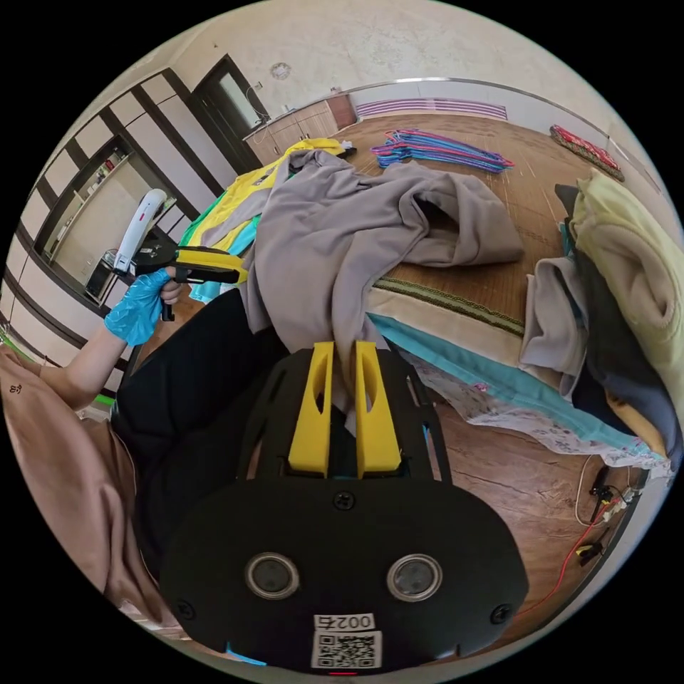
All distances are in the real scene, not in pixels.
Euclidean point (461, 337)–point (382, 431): 16.8 centimetres
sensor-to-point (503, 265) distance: 20.2 centimetres
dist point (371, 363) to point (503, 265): 25.0 centimetres
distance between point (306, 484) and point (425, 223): 28.4 centimetres
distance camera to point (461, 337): 19.0 centimetres
